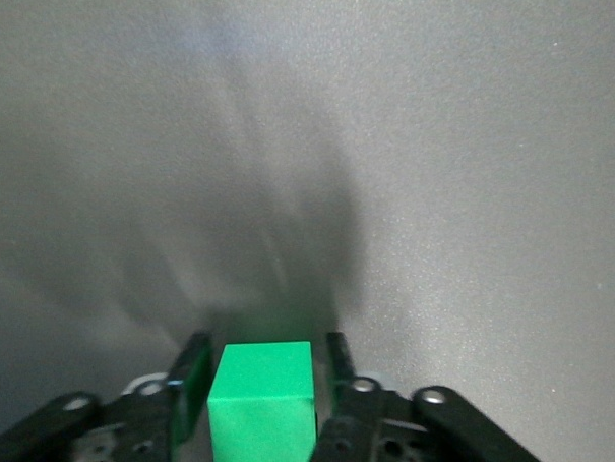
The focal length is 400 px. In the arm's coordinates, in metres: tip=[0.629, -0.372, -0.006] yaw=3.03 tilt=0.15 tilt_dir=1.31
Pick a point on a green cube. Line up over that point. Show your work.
Green cube: at (263, 396)
Where the gripper would land: (268, 371)
Gap right in the picture ≈ 0.003 m
Gap up in the picture ≈ 0.019 m (measured parallel to the ground, though from here the point appears below the landing spot)
Picture right, in the arm's axes = (cos(yaw), sin(yaw)) = (cos(3.03), sin(3.03)) = (-0.994, 0.111)
Picture up, in the arm's axes = (-sin(yaw), cos(yaw)) = (-0.111, -0.994)
Move = gap right × picture right + gap up × picture up = 0.003 × (-0.994, 0.111) + 0.019 × (-0.111, -0.994) = (-0.005, -0.019) m
New position = tip + move = (0.629, -0.372) + (-0.005, -0.019) = (0.624, -0.391) m
Distance to move = √((-0.005)² + (-0.019)²) = 0.01965 m
Lined up before the move (within 0.02 m)? 0.01965 < 0.02, so yes
